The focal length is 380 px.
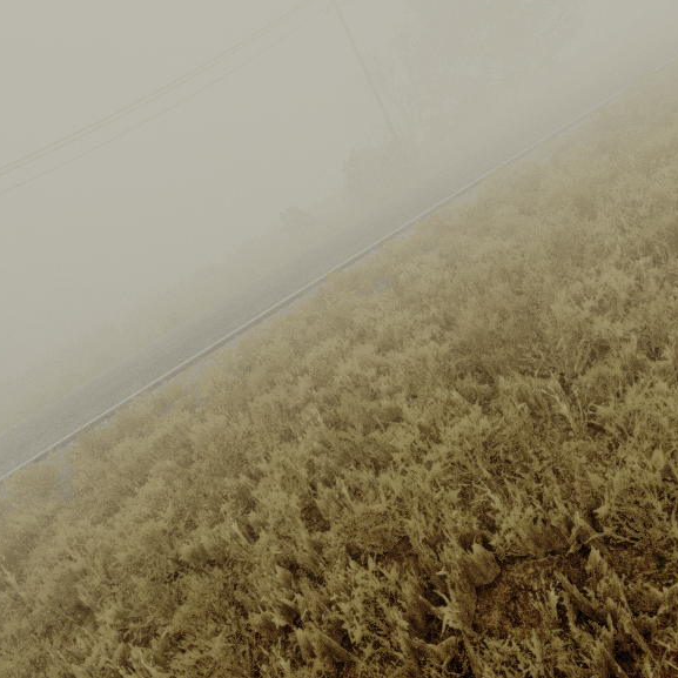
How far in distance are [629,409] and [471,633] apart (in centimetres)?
174

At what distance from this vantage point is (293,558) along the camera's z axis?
336cm

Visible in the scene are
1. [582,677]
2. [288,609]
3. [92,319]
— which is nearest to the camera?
[582,677]

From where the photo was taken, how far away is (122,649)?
3.25 metres

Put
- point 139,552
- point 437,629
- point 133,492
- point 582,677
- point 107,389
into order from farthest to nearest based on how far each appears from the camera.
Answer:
point 107,389, point 133,492, point 139,552, point 437,629, point 582,677

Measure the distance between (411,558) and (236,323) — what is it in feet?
31.6

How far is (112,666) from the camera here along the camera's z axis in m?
3.00

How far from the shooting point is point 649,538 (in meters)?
2.38

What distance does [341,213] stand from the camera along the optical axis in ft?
80.4

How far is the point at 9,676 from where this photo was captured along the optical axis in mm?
3604

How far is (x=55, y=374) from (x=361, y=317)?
2735 cm

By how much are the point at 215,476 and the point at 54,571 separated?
1.87 metres

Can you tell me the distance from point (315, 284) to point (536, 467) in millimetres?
9529

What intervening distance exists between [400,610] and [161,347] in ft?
44.7

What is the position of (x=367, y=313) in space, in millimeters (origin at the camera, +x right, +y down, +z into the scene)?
(489, -472, 6706)

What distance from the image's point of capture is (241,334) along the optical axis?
10829 mm

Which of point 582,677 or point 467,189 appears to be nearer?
point 582,677

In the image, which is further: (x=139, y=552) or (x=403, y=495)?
(x=139, y=552)

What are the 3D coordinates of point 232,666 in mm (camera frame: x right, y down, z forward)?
(-795, 2413, 2817)

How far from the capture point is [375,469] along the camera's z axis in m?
3.96

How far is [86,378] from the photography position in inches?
716

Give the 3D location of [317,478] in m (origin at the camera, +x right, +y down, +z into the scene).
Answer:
(-0.22, 1.40, 3.81)

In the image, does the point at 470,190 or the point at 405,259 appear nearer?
the point at 405,259
